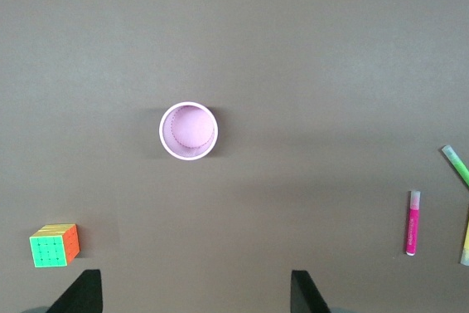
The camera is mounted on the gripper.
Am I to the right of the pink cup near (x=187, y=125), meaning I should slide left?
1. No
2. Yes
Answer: 2
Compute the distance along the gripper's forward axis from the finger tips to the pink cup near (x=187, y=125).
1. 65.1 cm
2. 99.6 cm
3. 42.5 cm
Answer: 3
